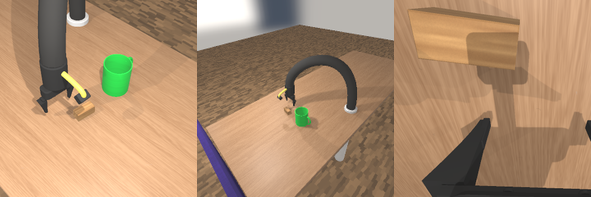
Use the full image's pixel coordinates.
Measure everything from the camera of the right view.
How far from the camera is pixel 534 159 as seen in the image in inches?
7.41

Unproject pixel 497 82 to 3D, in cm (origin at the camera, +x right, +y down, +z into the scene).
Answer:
(0.6, -1.4, 14.0)

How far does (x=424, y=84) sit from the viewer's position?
15.3 centimetres

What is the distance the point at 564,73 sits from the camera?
0.124 m

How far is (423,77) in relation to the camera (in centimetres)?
14.9

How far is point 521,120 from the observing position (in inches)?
6.22

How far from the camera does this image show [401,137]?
0.195 meters

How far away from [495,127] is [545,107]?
0.187ft

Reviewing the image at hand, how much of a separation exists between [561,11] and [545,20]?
1.2 centimetres

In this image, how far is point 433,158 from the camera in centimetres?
21.0

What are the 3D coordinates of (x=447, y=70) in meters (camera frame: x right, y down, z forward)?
(-0.036, -0.024, 0.141)

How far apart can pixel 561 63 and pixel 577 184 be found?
186mm

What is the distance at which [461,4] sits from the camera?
113 mm

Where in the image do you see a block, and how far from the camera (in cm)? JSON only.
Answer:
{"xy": [464, 37], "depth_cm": 9.3}
